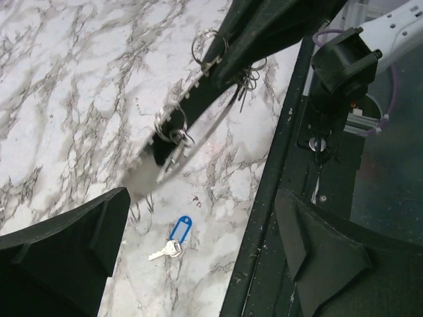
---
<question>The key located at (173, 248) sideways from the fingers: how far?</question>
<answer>left by 5.6 cm</answer>
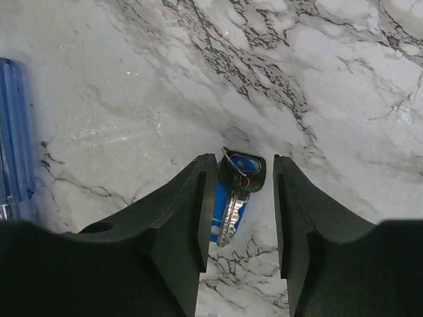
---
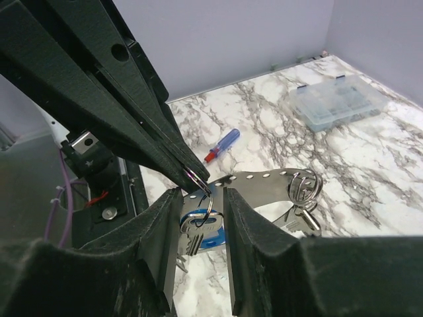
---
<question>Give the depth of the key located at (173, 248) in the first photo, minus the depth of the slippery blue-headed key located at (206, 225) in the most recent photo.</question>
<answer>24.4 cm</answer>
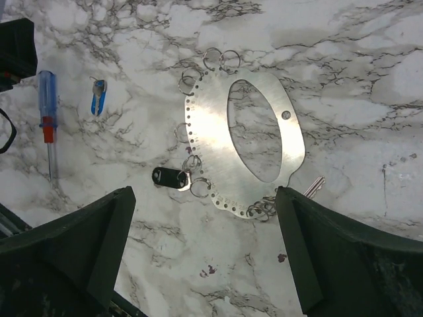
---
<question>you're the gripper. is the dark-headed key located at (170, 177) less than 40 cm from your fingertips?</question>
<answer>yes</answer>
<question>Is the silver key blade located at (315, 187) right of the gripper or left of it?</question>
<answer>right</answer>
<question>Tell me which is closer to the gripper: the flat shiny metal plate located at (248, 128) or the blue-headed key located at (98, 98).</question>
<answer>the flat shiny metal plate</answer>
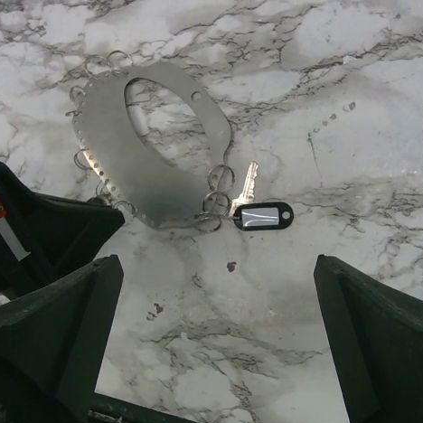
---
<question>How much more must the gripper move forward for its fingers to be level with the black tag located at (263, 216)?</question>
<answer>10.7 cm</answer>
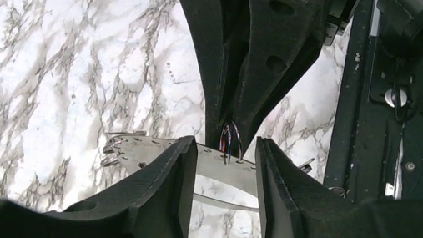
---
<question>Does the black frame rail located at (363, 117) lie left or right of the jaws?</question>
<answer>right</answer>
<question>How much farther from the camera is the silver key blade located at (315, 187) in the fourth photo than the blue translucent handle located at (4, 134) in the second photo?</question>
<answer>8.5 cm</answer>
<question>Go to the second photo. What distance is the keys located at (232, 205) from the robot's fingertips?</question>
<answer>3.4 cm</answer>
